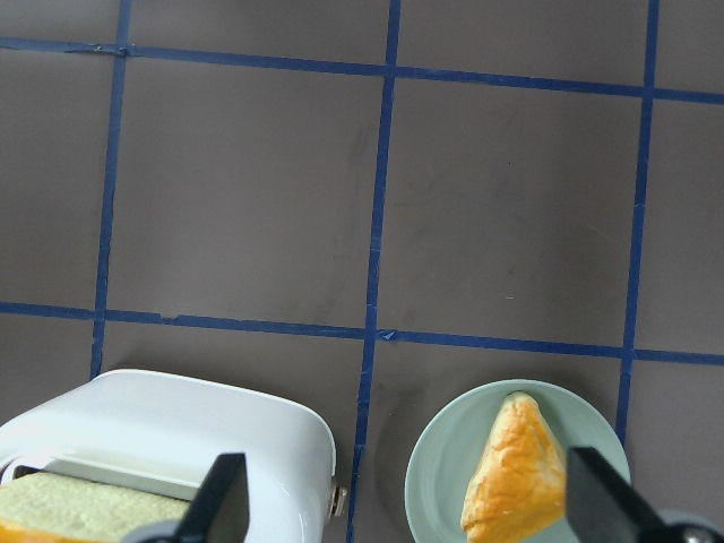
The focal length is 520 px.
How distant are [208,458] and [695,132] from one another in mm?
493

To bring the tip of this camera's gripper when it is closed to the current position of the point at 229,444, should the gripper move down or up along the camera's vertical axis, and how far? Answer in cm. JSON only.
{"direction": "down", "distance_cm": 5.6}

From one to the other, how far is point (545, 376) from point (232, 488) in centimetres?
40.5

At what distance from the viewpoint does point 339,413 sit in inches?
18.81

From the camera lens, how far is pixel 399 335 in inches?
18.82

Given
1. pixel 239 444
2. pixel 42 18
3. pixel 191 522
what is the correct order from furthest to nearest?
pixel 42 18
pixel 239 444
pixel 191 522

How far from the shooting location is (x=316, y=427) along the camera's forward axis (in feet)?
1.44

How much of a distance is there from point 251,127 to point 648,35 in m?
0.37

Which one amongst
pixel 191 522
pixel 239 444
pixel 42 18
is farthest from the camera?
pixel 42 18

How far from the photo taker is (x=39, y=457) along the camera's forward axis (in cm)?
31.2

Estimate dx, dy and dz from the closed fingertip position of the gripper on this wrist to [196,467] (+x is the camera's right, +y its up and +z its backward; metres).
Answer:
(-0.115, -0.061, -0.158)

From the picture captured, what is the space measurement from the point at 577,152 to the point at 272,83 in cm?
28.5

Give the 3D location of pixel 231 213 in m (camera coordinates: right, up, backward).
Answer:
(-0.124, 0.050, -0.474)

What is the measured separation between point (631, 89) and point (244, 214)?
37.1 centimetres

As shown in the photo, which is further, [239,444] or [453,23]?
[453,23]

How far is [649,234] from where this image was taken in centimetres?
48.0

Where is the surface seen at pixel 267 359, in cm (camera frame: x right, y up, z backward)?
(-9.2, -8.3, -47.6)

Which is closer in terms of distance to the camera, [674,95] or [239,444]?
[239,444]

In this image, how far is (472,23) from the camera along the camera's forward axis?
474 millimetres

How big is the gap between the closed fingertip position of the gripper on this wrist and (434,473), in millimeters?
342

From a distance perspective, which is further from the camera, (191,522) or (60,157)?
(60,157)

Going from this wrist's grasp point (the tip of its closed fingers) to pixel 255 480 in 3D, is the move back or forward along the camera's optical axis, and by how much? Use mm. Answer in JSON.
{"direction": "forward", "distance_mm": 160}

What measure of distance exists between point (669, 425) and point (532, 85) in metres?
0.34

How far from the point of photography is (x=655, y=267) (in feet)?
1.58

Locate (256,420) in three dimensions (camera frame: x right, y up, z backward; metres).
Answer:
(-0.086, -0.116, -0.401)

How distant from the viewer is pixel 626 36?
0.48m

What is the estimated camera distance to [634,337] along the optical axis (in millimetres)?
481
